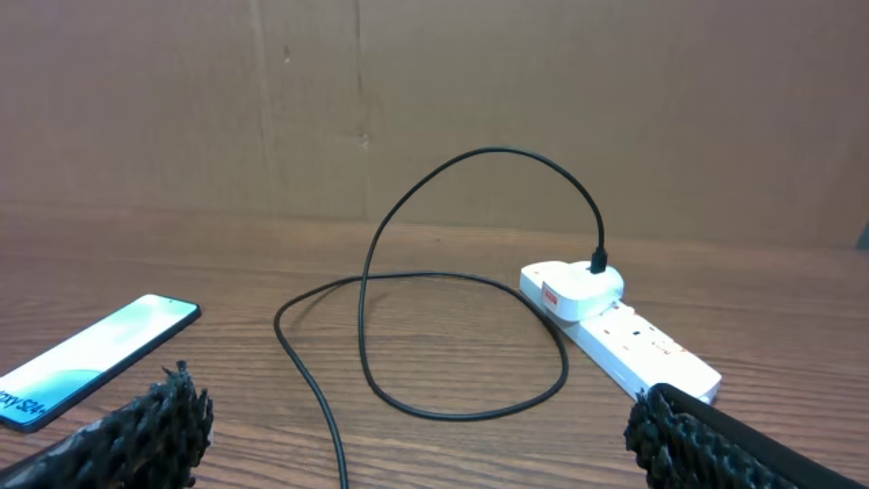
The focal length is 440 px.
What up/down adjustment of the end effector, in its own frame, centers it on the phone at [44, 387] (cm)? Down: 17.0 cm
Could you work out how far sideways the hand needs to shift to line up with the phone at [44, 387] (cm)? Left: 29.9 cm
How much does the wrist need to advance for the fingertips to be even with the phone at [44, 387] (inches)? Around 7.3 in
